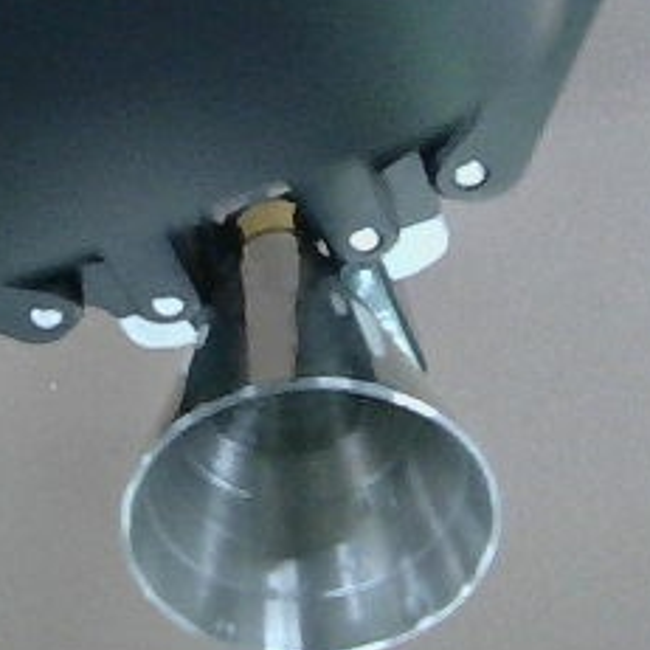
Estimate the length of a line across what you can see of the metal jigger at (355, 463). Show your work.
Physical size ≈ 4.2 cm
Endpoints: (185, 393), (497, 522)
Size in pixels = √((497 − 185)² + (522 − 393)²) = 338 px
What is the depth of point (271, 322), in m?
0.177
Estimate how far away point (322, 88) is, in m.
0.075
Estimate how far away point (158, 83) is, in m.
0.075
